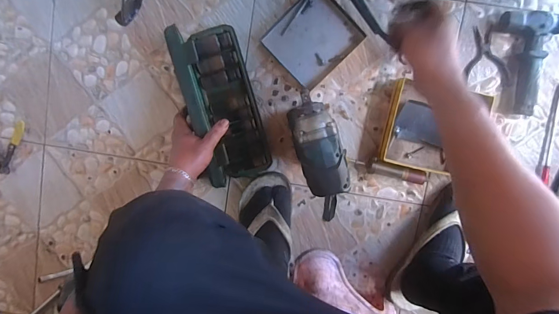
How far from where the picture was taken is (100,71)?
0.689 metres

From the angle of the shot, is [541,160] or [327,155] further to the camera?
[541,160]

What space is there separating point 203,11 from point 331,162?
42.9cm

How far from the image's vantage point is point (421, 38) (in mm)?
396

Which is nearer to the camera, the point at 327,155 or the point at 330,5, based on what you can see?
the point at 327,155

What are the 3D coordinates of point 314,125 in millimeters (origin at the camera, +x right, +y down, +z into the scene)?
(48, -43, 451)

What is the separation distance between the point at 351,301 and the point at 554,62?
0.602 metres

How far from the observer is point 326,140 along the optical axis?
17.64 inches

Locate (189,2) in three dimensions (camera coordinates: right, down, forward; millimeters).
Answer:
(-179, -308, 665)

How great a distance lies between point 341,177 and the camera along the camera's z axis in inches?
17.98

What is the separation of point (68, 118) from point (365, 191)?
641 mm

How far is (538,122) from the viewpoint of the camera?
661 mm

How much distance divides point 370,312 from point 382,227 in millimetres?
174

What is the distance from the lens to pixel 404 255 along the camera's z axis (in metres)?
0.706

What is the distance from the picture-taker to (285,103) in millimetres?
679

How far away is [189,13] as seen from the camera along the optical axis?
0.667 m

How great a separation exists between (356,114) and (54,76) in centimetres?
63.2

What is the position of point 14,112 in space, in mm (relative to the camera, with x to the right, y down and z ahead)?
(-569, -95, 715)

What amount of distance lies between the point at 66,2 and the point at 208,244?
0.670m

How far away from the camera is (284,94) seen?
677 millimetres

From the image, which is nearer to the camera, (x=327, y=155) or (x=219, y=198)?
(x=327, y=155)
